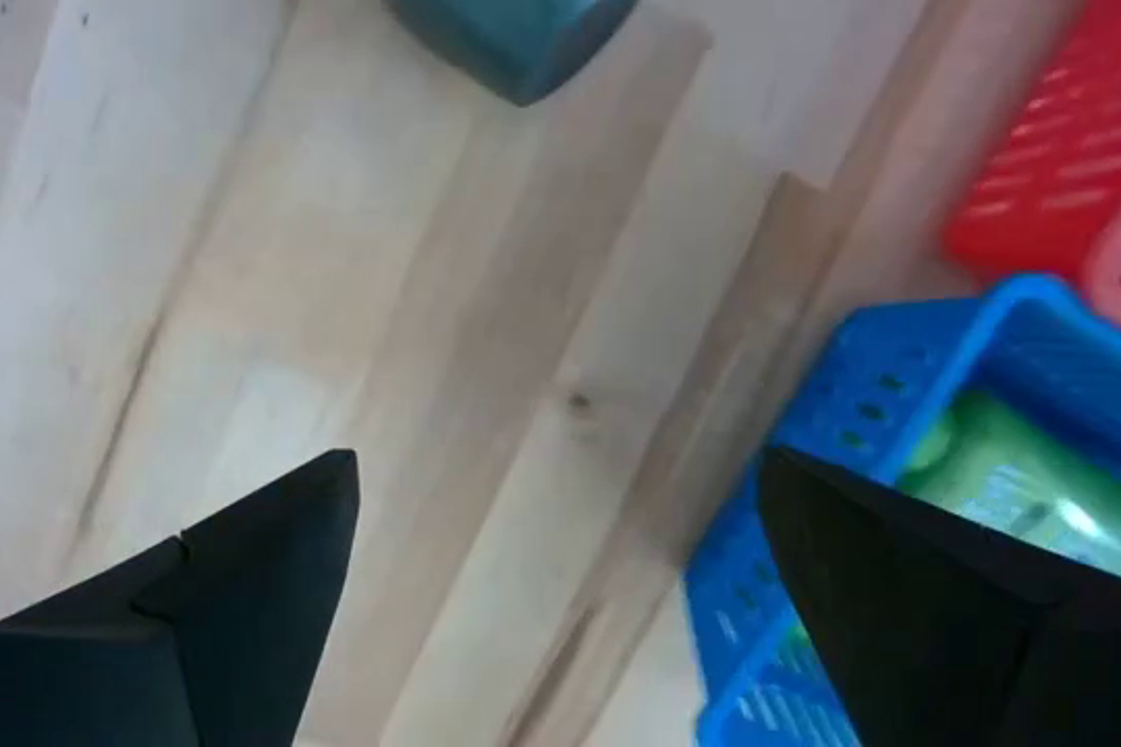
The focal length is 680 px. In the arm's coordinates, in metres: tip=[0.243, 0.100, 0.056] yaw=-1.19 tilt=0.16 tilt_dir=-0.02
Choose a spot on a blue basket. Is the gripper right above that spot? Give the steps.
Blue basket: pixel (1018, 343)
Where the gripper would land: (533, 388)
Offset right in the image ~ 0.100 m
Offset up in the image ~ 0.017 m
Image right, in the arm's axes = (cos(yaw), sin(yaw)) = (cos(-1.19), sin(-1.19)) = (0.372, -0.928)
Image up, in the arm's axes = (-sin(yaw), cos(yaw)) = (0.928, 0.372)
Move = offset right * image right + offset up * image up = 0.100 * (0.372, -0.928) + 0.017 * (0.928, 0.372) = (0.053, -0.086) m
New position = tip + move = (0.243, 0.100) + (0.053, -0.086) = (0.296, 0.014) m
Length of the move = sqrt(0.053**2 + (-0.086)**2) = 0.101 m
Lined up (within 0.02 m)? 0.101 >= 0.02, so no
